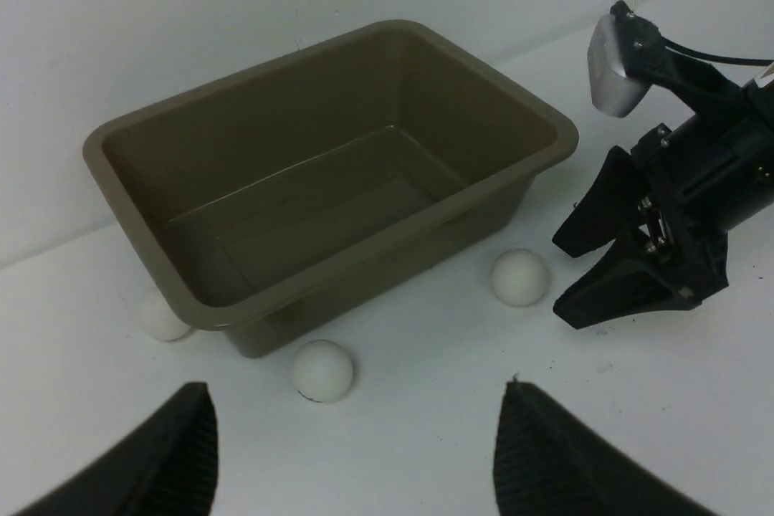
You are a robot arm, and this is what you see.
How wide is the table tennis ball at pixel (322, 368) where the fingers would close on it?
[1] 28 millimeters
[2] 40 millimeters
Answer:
2
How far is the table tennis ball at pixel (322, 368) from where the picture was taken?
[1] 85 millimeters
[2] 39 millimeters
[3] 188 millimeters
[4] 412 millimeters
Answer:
4
